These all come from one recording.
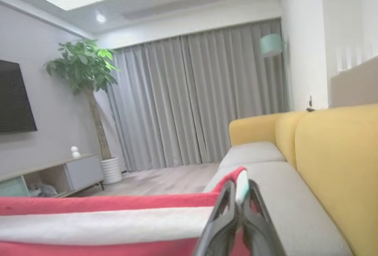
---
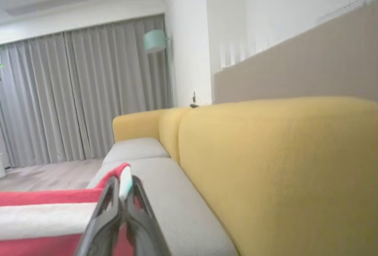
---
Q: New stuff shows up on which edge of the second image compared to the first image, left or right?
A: right
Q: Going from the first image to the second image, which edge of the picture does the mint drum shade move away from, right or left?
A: right
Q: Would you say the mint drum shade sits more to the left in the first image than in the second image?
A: no
